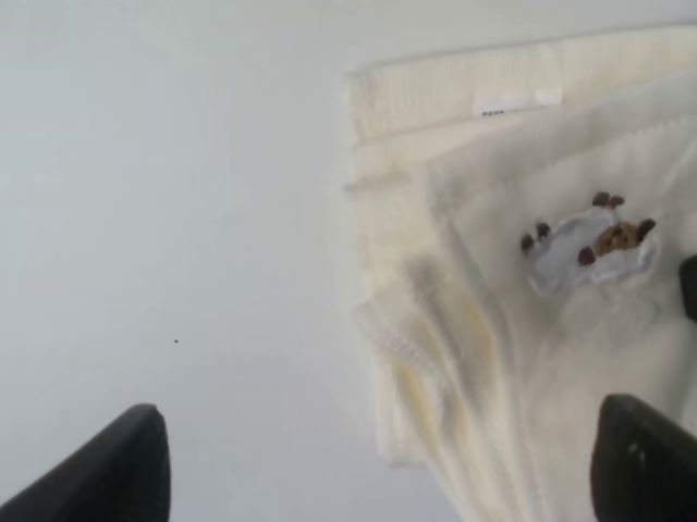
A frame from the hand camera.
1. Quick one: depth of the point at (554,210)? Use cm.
22.3 cm
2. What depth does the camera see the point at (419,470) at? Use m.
0.252 m
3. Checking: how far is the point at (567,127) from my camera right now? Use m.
0.217 m
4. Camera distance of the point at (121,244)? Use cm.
24.2 cm
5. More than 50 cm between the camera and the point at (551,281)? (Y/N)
N
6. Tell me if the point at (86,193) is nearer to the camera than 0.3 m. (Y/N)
Y
